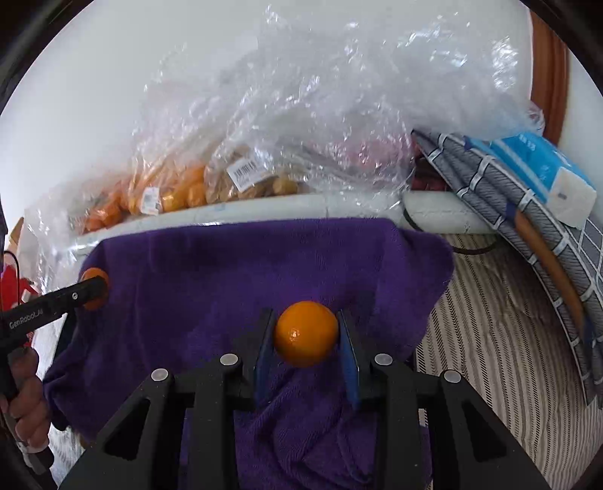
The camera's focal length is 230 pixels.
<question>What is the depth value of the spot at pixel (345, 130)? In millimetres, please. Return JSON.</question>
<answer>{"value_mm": 175}</answer>
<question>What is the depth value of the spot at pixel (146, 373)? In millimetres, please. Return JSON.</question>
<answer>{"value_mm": 132}</answer>
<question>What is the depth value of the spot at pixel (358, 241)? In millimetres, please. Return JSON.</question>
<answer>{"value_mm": 152}</answer>
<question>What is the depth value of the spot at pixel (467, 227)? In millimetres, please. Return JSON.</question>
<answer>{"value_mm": 162}</answer>
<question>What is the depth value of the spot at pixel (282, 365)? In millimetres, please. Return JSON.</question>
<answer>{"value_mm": 130}</answer>
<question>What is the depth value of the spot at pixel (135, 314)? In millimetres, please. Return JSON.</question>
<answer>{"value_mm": 166}</answer>
